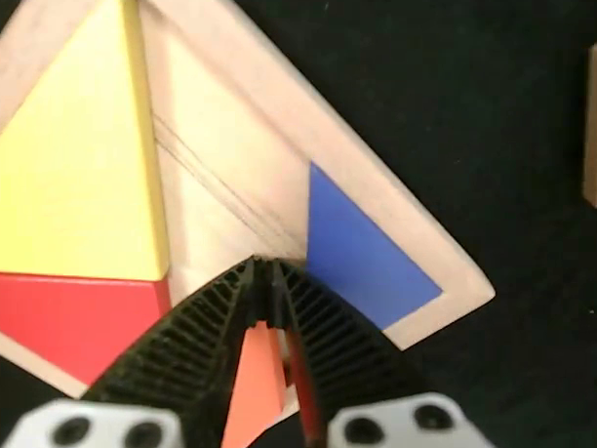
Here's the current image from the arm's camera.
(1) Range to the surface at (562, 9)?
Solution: 9.0 cm.
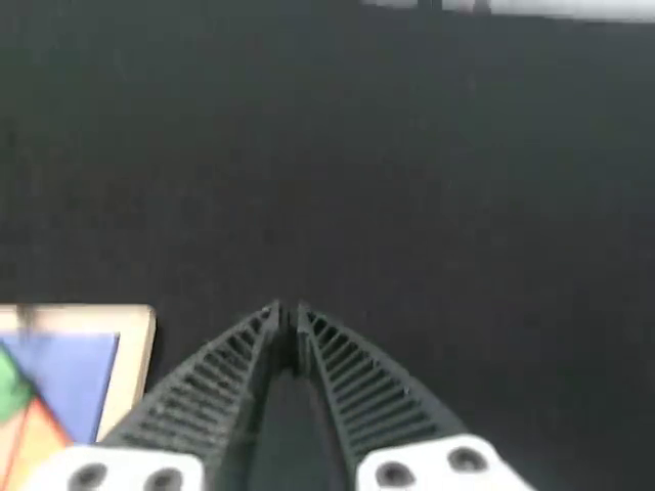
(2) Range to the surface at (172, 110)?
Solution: 25.8 cm.
